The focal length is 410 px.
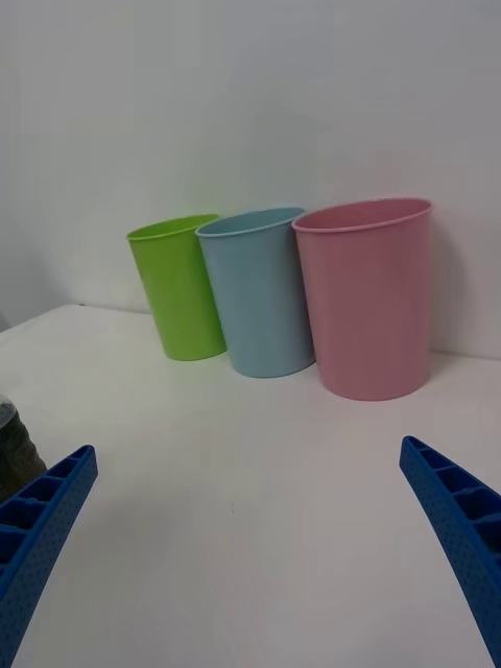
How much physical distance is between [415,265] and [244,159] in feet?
1.12

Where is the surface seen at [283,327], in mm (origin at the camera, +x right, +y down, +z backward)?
(51, -14, -568)

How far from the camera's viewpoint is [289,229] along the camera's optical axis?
52.2cm

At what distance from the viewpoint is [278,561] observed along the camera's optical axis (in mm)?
340

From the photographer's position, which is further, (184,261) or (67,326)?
(67,326)

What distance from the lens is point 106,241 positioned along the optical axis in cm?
94.1

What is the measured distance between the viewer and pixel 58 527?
0.356 ft

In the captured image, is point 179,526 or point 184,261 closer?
point 179,526

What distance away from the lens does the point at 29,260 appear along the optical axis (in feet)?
3.91

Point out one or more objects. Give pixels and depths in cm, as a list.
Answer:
- lime green bin (177, 287): 64.3 cm
- bottle (16, 449): 40.6 cm
- pink bin (370, 297): 45.3 cm
- light blue bin (262, 293): 54.5 cm

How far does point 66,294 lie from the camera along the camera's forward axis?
3.801 ft

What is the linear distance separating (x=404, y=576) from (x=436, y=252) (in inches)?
15.57

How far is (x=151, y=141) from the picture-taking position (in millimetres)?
737

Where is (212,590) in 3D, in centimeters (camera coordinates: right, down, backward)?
(-2.7, 20.5, -32.8)

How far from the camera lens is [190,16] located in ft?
1.96

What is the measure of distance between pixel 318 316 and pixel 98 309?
0.74m

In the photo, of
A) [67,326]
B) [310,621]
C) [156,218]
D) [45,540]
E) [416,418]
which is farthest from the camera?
[67,326]

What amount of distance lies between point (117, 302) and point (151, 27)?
1.907 ft
